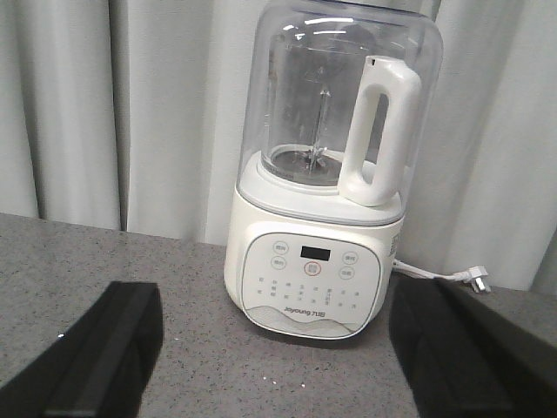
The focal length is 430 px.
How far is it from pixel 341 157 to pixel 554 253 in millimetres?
405

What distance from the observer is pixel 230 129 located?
0.594 metres

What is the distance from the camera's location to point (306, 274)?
458mm

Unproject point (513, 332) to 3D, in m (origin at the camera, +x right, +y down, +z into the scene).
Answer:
(0.044, 0.026, 0.082)

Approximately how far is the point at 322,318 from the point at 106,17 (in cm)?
46.0

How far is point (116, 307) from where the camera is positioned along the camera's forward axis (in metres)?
0.093

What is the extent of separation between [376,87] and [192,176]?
321 mm

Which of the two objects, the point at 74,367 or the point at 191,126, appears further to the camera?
the point at 191,126

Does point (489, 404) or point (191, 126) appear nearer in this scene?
point (489, 404)

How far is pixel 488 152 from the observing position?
0.599m

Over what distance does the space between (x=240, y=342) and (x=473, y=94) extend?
0.430 metres

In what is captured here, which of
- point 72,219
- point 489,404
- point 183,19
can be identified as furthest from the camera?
point 72,219

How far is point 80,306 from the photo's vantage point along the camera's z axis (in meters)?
0.523

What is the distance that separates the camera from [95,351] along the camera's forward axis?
0.080 m

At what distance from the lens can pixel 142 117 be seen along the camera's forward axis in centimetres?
59.5

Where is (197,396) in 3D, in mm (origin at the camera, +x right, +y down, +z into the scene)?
(-80, 200, 431)

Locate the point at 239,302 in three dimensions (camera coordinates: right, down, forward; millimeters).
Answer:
(-43, 124, 496)

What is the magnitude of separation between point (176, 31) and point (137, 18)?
0.156 ft

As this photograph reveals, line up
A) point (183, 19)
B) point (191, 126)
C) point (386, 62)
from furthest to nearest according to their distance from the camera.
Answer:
point (191, 126) → point (183, 19) → point (386, 62)

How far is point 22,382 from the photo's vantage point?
72mm

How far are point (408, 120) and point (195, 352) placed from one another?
1.100 feet

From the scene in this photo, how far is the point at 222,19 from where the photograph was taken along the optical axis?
1.832 ft

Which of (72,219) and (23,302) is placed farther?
(72,219)
